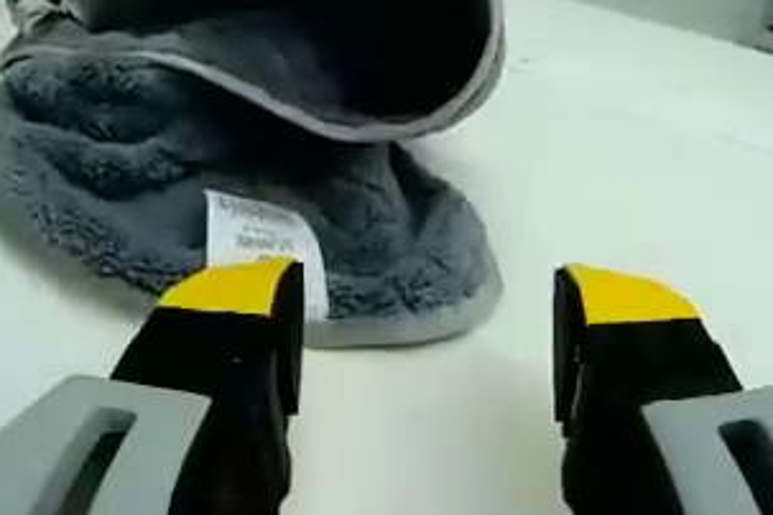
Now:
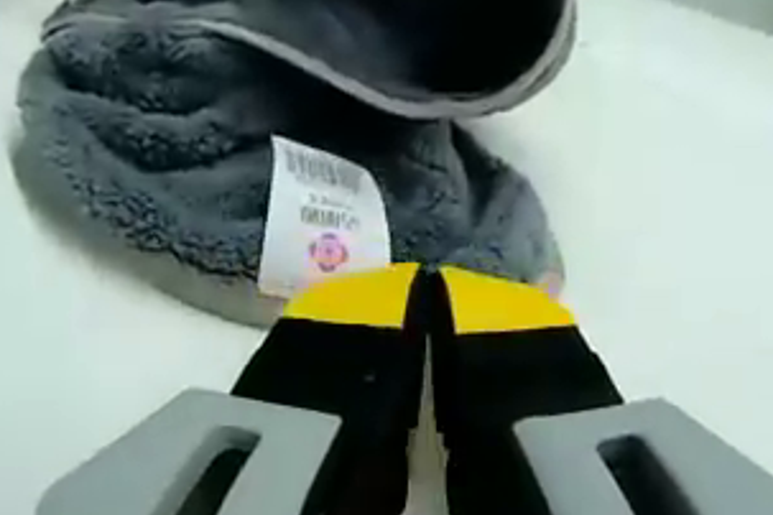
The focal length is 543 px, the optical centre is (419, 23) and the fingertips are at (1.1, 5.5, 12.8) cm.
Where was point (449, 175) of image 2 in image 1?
[386, 195]
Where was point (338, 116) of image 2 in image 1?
[277, 142]
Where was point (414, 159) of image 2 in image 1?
[352, 181]
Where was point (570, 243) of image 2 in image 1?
[508, 254]
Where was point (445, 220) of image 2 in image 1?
[382, 238]
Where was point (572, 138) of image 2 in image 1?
[513, 154]
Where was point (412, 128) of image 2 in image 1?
[349, 151]
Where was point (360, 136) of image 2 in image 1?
[298, 161]
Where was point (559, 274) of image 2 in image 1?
[498, 284]
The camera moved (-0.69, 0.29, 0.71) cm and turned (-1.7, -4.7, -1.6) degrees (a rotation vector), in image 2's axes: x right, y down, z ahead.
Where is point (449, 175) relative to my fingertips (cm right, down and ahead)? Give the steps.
Same point in image 1: (386, 195)
Lens distortion: too large to triangulate
Depth ≈ 14.5 cm
Right of the camera = (x - centre x) × depth / focal length = (449 - 419) × 14.5 / 543 = 0.8 cm
Down from the camera = (y - centre y) × depth / focal length = (175 - 23) × 14.5 / 543 = 4.1 cm
Offset = (right, down, depth) - fingertips = (0.8, 4.1, 14.5) - (1.1, 5.5, 12.8) = (-0.3, -1.4, 1.7) cm
Is that point where the fingertips would close? no
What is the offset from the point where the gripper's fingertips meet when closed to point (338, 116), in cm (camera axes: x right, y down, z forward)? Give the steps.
Same point in image 1: (277, 142)
Lens distortion: too large to triangulate
Depth ≈ 14.8 cm
Right of the camera = (x - centre x) × depth / focal length = (338 - 419) × 14.8 / 543 = -2.2 cm
Down from the camera = (y - centre y) × depth / focal length = (116 - 23) × 14.8 / 543 = 2.5 cm
Offset = (right, down, depth) - fingertips = (-2.2, 2.5, 14.8) - (1.1, 5.5, 12.8) = (-3.3, -3.0, 2.0) cm
Is that point where the fingertips would close? no
